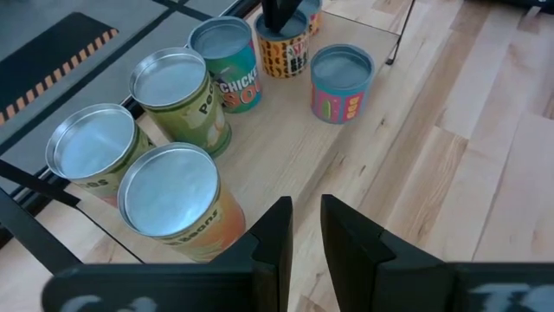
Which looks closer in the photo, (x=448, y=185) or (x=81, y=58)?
(x=448, y=185)

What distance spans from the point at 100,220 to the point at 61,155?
10.0 cm

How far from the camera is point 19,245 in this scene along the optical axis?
0.325 metres

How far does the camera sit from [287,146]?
309 mm

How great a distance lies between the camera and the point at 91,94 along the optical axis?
168.0cm

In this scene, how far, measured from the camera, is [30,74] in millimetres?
1793

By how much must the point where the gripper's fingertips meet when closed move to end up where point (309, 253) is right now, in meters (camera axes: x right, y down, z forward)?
(0.021, 0.081, 0.187)

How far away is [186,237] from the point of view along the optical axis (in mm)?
183

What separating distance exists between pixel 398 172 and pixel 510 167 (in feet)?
0.428

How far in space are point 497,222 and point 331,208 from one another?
305 mm

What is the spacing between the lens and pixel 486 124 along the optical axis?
14.08 inches

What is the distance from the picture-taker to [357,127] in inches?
14.49

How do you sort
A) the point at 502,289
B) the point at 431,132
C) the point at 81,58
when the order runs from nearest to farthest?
the point at 502,289 < the point at 431,132 < the point at 81,58

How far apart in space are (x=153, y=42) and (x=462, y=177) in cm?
204.8

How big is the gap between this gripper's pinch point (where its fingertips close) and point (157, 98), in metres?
0.179

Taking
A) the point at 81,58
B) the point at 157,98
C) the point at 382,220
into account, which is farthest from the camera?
the point at 81,58

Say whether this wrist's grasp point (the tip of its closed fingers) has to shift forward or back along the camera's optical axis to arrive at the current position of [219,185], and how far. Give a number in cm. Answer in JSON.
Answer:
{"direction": "forward", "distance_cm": 8.1}

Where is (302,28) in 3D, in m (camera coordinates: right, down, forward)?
(0.026, -0.149, 0.318)

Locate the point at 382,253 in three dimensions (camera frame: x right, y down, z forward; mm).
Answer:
(23, 21, 62)

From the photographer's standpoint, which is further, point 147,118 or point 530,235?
point 147,118

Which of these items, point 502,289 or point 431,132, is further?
point 431,132

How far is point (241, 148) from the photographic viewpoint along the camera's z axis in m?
0.312

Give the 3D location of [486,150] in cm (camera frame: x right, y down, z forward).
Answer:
(25.4, -1.0, 34.0)

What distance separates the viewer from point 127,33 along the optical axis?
194.8 cm

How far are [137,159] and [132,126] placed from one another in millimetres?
36

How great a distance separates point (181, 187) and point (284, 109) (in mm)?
180

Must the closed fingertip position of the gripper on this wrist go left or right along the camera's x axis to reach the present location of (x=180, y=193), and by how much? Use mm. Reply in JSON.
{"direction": "left", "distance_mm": 76}
